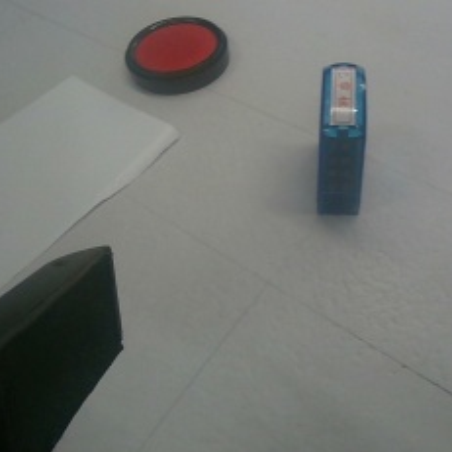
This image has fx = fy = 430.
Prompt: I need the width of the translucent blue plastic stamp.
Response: The translucent blue plastic stamp: about 0.7 inches.

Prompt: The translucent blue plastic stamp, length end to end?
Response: Roughly 2.8 inches.

